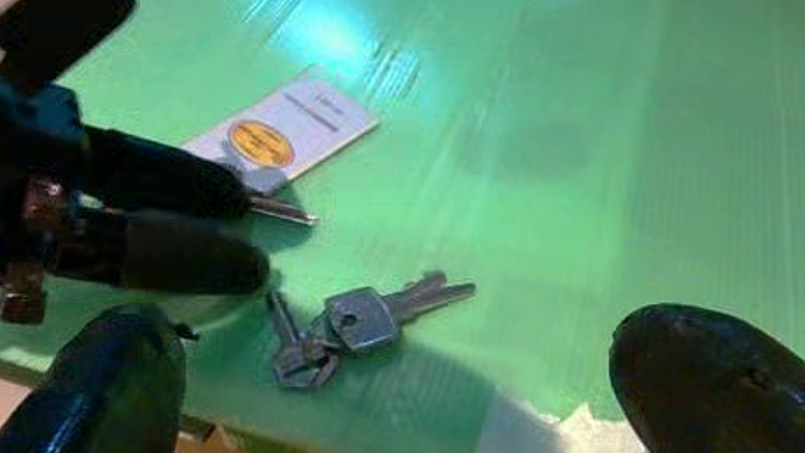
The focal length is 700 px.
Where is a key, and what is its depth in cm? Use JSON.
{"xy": [366, 319], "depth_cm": 22.7}
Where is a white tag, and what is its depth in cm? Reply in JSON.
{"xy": [307, 119], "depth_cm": 30.7}
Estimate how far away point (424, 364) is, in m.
0.220
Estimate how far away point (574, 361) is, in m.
0.215
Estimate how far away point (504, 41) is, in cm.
33.4
